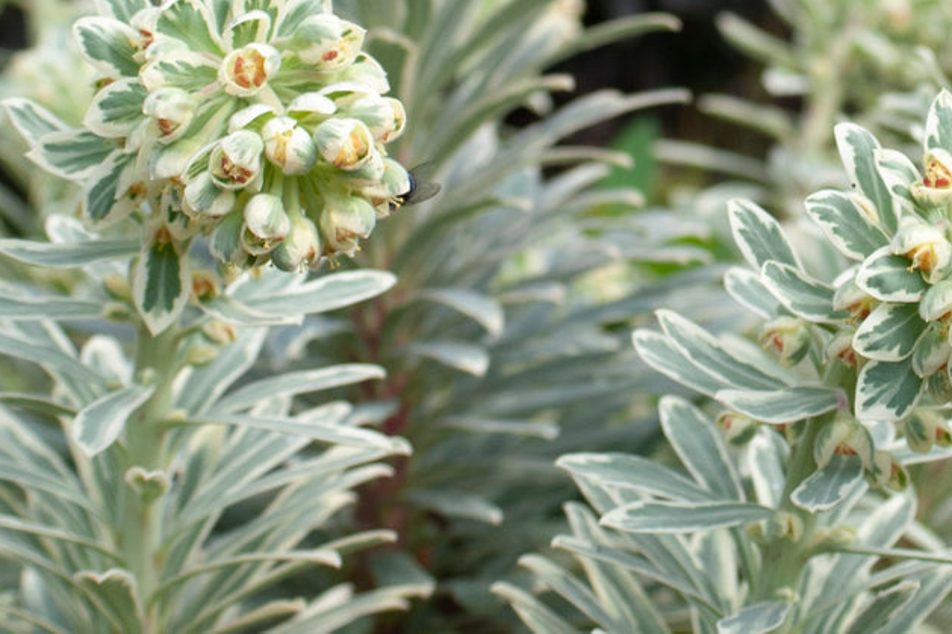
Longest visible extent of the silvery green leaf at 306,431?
roughly 5.5 centimetres

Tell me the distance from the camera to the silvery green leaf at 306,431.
roughly 46.2 centimetres

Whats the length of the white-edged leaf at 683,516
roughly 4.0 centimetres

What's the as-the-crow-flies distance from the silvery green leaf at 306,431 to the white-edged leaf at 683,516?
roughly 9.1 centimetres

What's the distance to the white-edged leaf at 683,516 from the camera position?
roughly 45.9 centimetres

